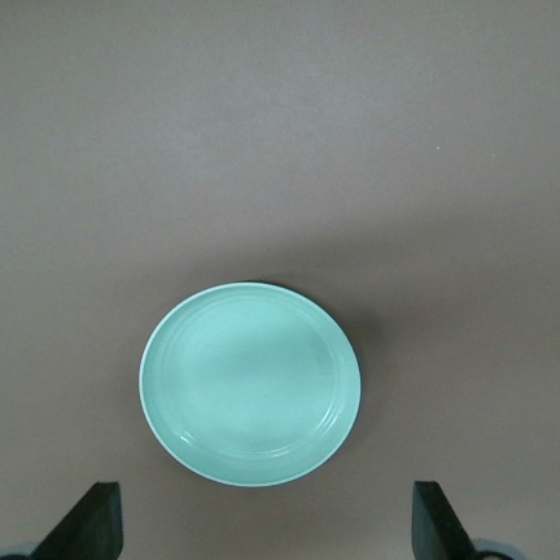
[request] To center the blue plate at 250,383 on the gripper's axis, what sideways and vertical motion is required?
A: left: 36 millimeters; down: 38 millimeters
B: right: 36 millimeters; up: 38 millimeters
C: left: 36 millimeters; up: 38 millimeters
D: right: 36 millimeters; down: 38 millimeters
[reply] A
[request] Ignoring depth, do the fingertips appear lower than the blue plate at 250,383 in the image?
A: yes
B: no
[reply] A
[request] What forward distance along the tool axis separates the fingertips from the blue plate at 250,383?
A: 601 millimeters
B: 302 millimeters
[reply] B
